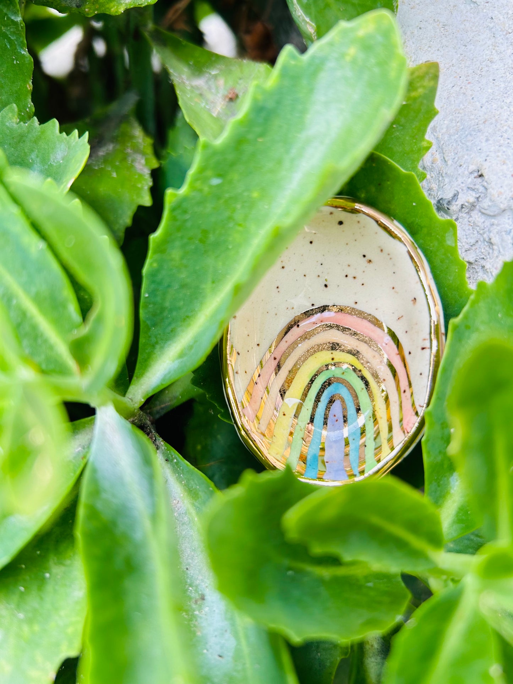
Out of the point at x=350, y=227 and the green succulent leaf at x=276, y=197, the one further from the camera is the point at x=350, y=227.
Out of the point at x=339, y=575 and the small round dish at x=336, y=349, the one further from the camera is the small round dish at x=336, y=349.
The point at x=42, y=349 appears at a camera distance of 18.5 cm.
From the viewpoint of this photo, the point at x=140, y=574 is 17.0 cm away.
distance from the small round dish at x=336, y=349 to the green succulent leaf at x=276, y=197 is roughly 5.8 cm
